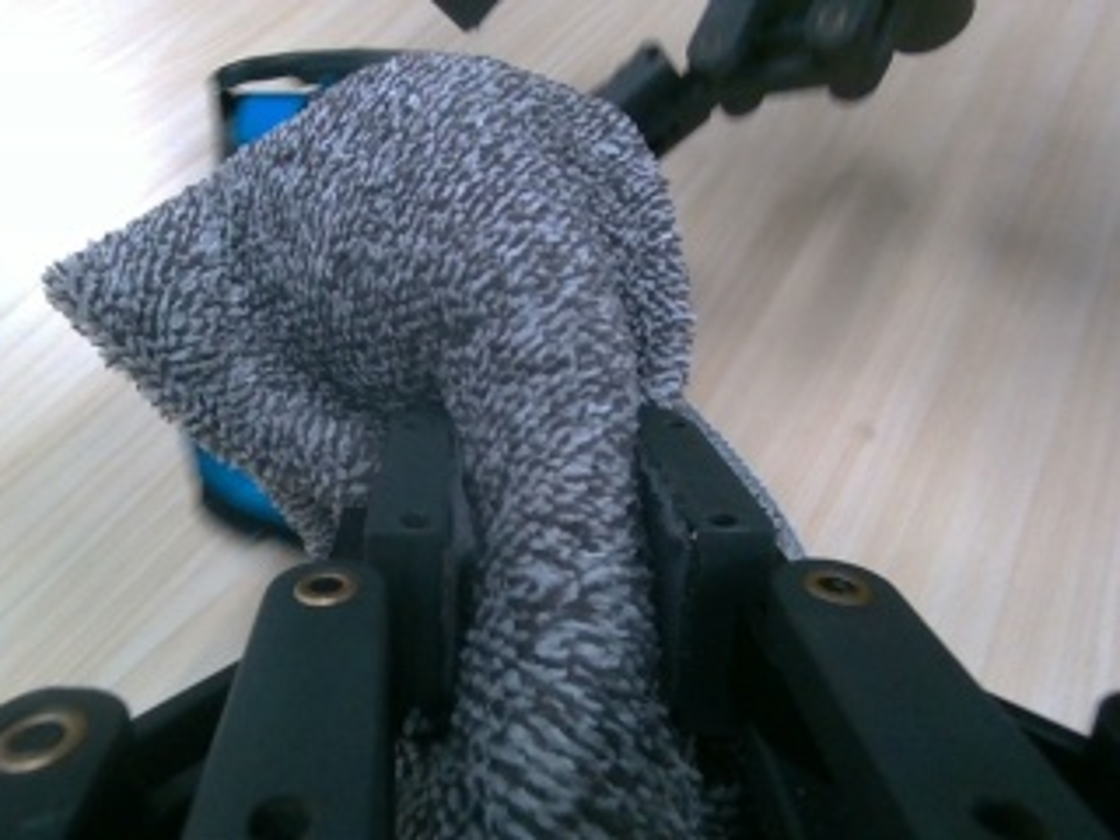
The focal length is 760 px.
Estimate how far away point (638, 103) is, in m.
0.163
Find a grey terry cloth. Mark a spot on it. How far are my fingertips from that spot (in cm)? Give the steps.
Where the fingertips would meet: at (530, 470), depth ~ 11.4 cm
Grey terry cloth: at (421, 253), depth ~ 9.3 cm
Forward = object depth - fingertip depth = 9.3 - 11.4 = -2.1 cm
Right of the fingertips ~ -1.5 cm
Down from the fingertips ~ -2.8 cm
Straight-line distance = sqrt(forward**2 + right**2 + down**2) = sqrt((-2.1)**2 + (-1.5)**2 + (-2.8)**2) = 3.8 cm
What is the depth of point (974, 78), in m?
0.292
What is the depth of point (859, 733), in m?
0.051
